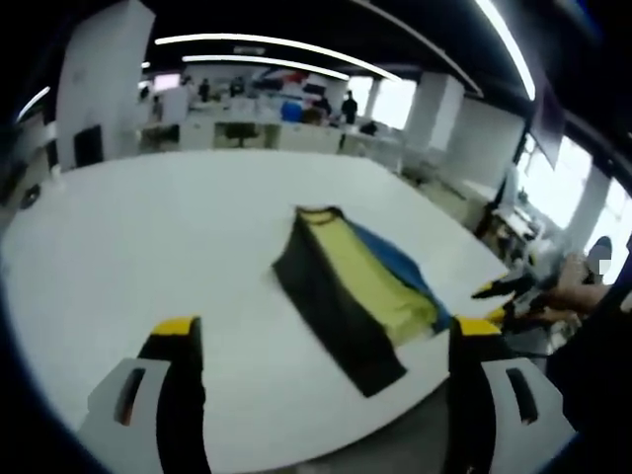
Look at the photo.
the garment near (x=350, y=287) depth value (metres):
0.40
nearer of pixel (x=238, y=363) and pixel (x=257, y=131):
pixel (x=238, y=363)
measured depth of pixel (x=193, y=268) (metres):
0.35
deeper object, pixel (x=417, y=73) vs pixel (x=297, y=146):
pixel (x=417, y=73)
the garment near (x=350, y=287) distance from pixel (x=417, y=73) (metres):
6.09
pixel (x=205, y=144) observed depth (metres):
1.92
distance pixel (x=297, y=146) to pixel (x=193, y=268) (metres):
2.34
